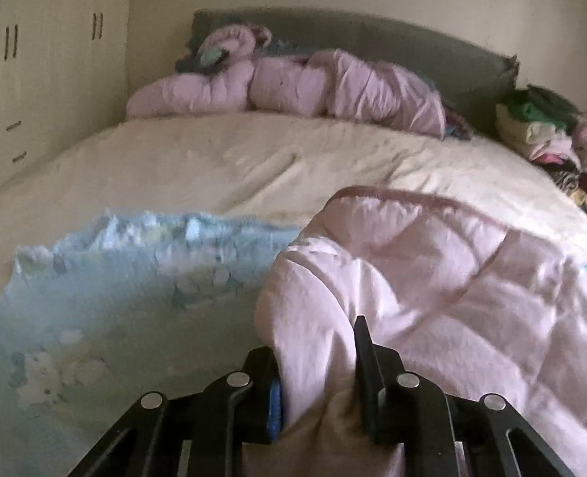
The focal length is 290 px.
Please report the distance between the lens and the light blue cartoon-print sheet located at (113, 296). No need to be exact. 26 centimetres
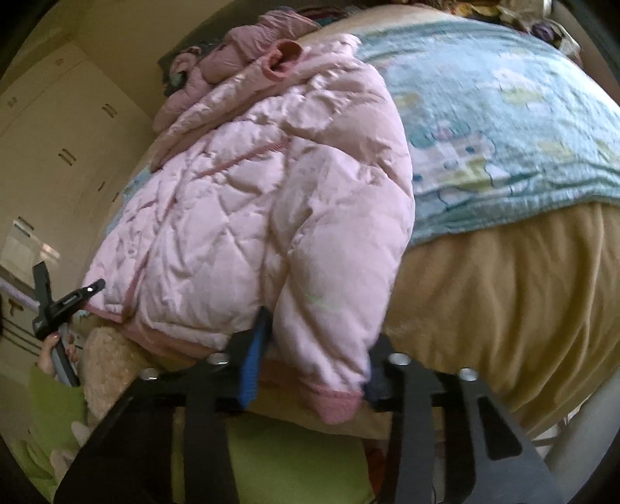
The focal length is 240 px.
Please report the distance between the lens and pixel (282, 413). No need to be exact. 17 centimetres
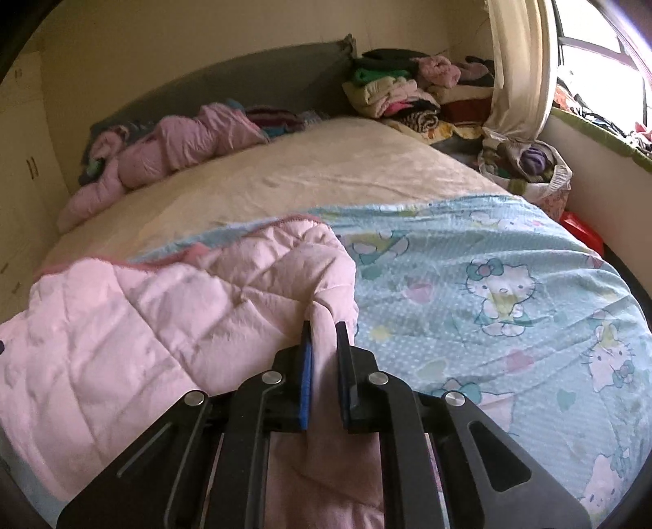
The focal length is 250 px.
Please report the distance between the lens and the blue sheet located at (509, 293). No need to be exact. 22 centimetres
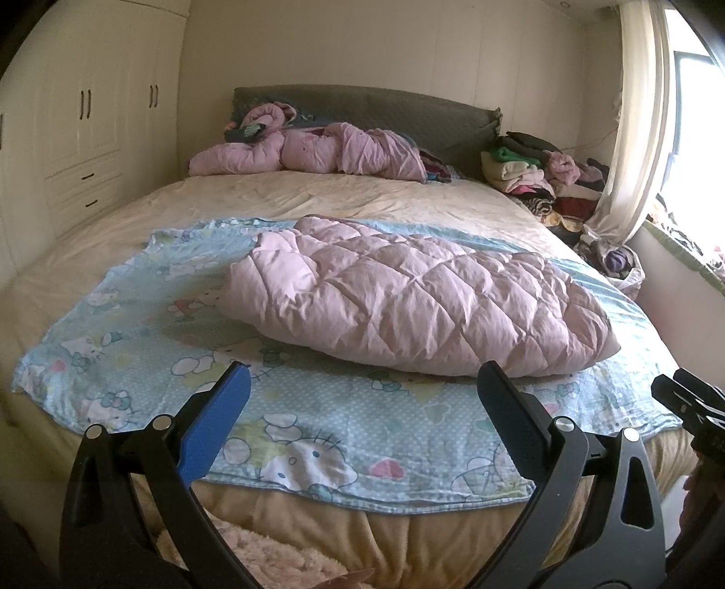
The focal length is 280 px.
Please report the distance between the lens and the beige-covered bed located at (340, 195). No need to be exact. 103 centimetres
